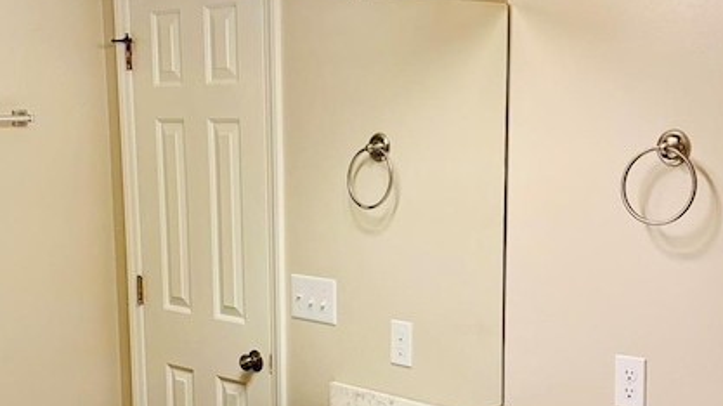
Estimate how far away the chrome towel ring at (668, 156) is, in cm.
233.4
